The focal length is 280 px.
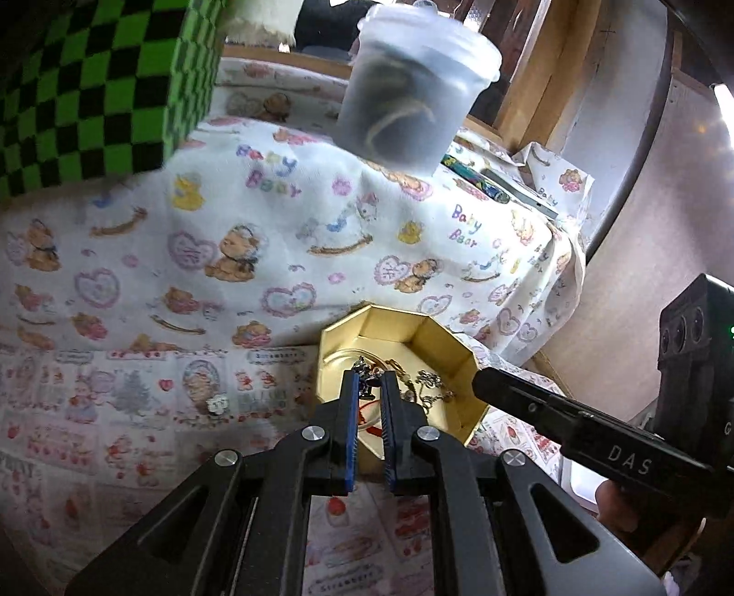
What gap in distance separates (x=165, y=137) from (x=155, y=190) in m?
0.037

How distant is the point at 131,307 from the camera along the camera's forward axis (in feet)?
0.450

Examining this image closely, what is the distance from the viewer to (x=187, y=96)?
8.1cm

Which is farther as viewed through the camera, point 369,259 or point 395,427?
point 369,259

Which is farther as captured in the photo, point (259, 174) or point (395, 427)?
point (259, 174)

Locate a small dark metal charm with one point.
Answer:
(366,372)

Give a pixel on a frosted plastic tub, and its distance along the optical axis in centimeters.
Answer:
(408, 96), 12.7 centimeters

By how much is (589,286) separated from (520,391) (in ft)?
0.932

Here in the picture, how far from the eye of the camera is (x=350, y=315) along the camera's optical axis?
8.17 inches

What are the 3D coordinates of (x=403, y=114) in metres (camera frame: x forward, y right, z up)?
(0.136, 0.022, 0.111)

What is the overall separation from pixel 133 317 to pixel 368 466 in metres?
0.181

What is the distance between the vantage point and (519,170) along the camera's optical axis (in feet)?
1.056

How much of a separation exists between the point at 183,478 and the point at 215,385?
0.071 meters

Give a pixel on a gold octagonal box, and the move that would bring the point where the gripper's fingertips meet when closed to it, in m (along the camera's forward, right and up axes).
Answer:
(454, 339), offset (0.091, 0.074, 0.007)

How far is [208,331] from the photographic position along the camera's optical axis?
17.8cm

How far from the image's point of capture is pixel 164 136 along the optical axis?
0.070m

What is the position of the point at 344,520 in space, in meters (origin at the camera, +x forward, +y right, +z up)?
(0.132, -0.012, -0.128)

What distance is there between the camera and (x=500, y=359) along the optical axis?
12.34 inches

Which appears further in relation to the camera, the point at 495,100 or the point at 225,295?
the point at 495,100

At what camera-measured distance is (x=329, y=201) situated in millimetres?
142
